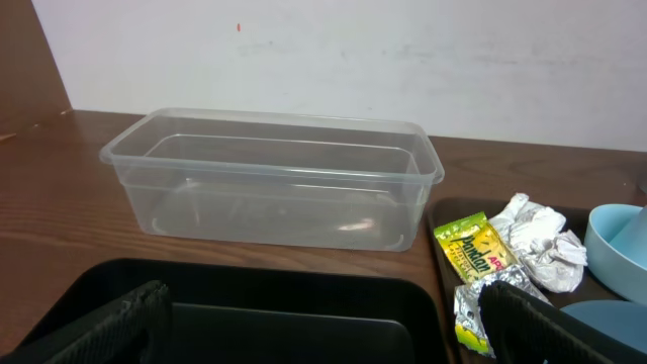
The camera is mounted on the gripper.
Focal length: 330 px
how much do we translate the arm in the plane perpendicular to the gripper's axis to target the dark tray located at (257, 314)
Round it. Use a full sentence.
Pointing the fingers straight at the dark tray located at (257, 314) calls for a shift of 6 cm to the left and 15 cm down.
What advance is still needed to bring the fingertips level with the dark tray located at (257, 314)? Round it. Use a full sentence.
For the fingertips to be even with the dark tray located at (257, 314), the arm must advance 13 cm.
